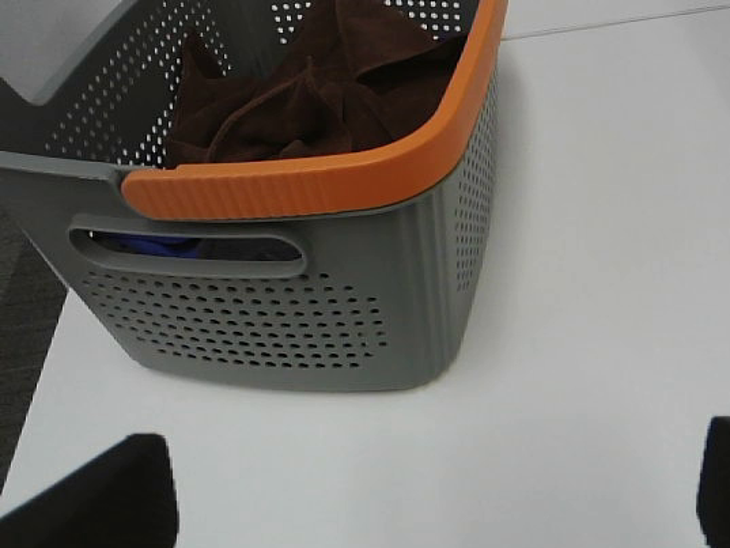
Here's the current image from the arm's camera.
In a straight line, how far is the dark reddish-brown towel at [306, 80] from the fingertips (cm)? Leave out the unit.
36.6
